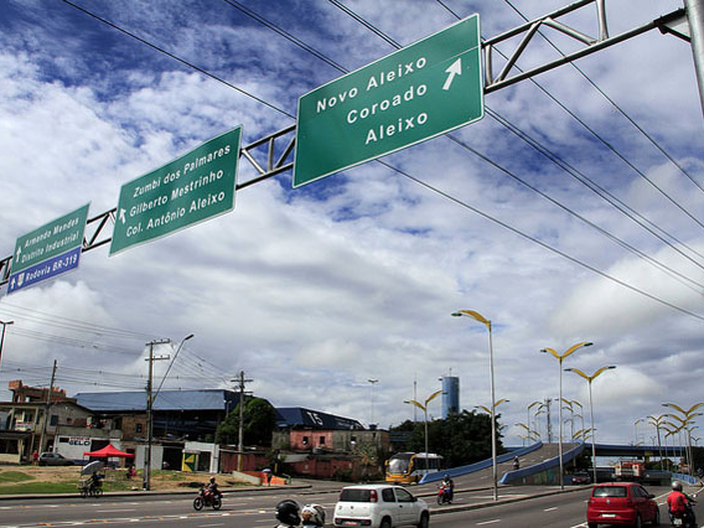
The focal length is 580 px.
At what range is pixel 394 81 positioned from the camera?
7.91m

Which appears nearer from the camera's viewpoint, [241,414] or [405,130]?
[405,130]

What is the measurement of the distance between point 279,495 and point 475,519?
20.9 meters

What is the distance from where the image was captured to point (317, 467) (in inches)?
2569

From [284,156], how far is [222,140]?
166cm

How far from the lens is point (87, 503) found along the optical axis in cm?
2817

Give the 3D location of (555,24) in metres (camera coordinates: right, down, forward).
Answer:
(2.39, -2.82, 6.78)

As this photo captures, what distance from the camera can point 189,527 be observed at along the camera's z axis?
61.1 feet

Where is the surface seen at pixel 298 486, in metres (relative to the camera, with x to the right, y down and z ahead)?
(-4.99, 20.56, 53.44)

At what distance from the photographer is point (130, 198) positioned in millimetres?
12140

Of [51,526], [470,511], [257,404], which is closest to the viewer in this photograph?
[51,526]

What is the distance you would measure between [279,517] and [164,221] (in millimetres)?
5931

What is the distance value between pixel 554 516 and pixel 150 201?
862 inches

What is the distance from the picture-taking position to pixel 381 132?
26.0ft

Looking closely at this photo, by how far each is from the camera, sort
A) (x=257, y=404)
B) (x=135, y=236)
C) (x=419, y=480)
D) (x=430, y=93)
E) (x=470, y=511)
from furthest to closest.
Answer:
(x=257, y=404) > (x=419, y=480) > (x=470, y=511) > (x=135, y=236) > (x=430, y=93)

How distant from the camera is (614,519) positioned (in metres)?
18.3

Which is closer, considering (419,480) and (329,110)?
(329,110)

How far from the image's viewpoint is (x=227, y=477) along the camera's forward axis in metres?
54.0

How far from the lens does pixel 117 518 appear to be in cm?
2044

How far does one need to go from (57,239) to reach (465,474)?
63.7 meters

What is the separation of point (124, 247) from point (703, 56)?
1067cm

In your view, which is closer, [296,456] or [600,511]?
[600,511]

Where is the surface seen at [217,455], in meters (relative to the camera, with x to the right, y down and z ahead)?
(-13.47, 19.15, 57.85)
